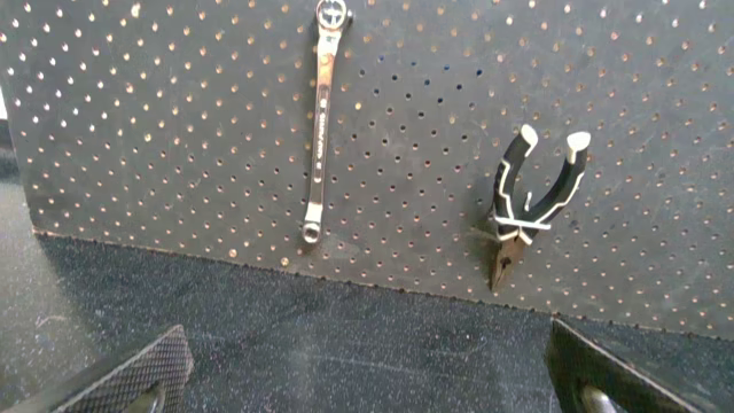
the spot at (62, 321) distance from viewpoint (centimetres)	28
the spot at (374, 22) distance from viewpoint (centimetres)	28
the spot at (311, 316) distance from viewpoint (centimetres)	32
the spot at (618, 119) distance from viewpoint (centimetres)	29
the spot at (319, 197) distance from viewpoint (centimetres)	33
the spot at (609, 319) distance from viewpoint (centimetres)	36
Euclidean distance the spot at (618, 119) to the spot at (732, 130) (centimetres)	9
